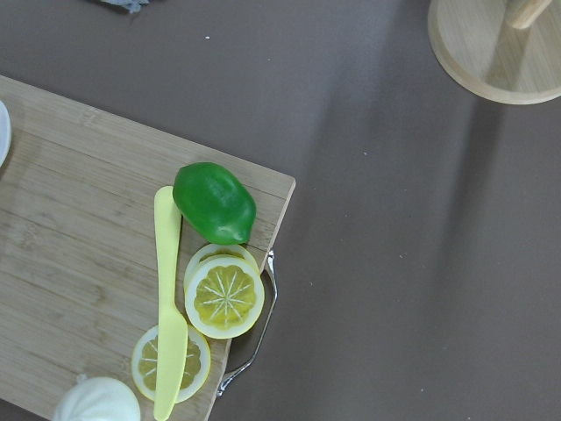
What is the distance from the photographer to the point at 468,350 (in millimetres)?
313

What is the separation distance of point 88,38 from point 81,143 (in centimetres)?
11.3

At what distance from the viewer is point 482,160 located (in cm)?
34.3

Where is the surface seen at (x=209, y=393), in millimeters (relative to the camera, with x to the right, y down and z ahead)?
(-53, 136, 299)

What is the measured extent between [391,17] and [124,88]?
0.254m

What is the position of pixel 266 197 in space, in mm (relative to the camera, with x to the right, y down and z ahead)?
(-12, -9, 327)

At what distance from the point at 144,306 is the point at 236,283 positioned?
0.253 ft

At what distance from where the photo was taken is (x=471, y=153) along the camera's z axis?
34.4 cm

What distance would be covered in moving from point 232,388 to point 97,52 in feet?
1.057

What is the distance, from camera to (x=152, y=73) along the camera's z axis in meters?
0.371

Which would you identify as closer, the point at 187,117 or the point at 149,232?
the point at 149,232

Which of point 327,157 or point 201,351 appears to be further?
point 327,157

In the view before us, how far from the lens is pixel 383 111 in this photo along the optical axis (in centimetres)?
35.5

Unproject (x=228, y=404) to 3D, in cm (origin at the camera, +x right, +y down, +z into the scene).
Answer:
(-4.1, 15.0, 31.1)

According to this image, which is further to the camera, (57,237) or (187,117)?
(187,117)

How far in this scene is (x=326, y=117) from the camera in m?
0.356

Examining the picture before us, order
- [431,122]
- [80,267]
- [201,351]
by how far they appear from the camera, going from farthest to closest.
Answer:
[431,122]
[80,267]
[201,351]

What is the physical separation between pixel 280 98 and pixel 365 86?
0.248 ft

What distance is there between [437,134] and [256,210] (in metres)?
0.174

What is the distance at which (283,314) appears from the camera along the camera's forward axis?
1.062 feet

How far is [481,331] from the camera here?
0.315 meters

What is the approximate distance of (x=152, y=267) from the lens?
1.048ft

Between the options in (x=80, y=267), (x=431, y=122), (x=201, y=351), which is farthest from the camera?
(x=431, y=122)
